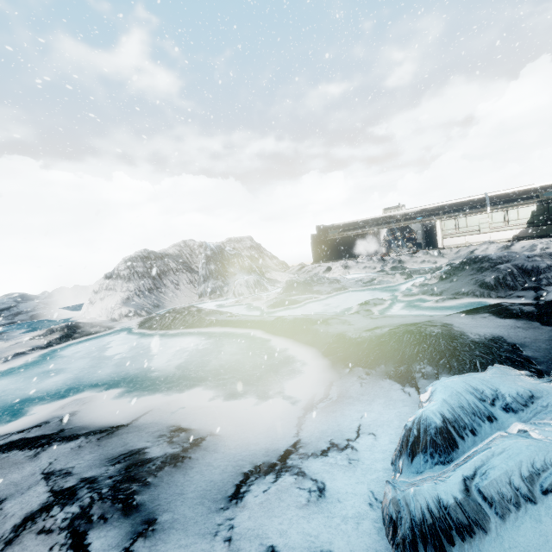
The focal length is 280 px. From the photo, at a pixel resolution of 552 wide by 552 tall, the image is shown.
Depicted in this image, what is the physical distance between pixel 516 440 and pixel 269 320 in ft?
30.6

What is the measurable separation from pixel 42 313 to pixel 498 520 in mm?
36742

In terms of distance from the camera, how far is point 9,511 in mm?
3445

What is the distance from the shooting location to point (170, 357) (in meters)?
10.5

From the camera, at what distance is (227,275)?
2616 cm

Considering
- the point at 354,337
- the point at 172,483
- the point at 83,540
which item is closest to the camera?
the point at 83,540

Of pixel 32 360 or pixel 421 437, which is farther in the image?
pixel 32 360

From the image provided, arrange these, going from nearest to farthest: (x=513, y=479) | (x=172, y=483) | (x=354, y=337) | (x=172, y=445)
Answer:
(x=513, y=479), (x=172, y=483), (x=172, y=445), (x=354, y=337)

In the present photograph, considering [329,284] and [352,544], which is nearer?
[352,544]

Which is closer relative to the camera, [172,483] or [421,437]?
[421,437]

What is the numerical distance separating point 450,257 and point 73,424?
2709cm

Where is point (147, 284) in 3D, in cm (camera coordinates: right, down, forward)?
(-1078, 69, 2308)

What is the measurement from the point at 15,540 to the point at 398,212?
3473 cm

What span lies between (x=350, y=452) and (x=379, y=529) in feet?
3.69

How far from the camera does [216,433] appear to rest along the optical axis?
195 inches

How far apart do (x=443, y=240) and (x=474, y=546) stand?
1147 inches

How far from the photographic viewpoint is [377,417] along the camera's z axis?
4.62 metres

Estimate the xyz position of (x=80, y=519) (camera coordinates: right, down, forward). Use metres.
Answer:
(-2.21, 2.76, 3.12)

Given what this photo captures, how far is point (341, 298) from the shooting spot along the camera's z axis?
54.4ft

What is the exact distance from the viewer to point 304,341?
895cm

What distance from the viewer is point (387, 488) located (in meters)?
2.88

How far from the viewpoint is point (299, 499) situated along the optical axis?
123 inches

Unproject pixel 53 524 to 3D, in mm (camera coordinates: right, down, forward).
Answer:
(-2490, 2779, 3082)
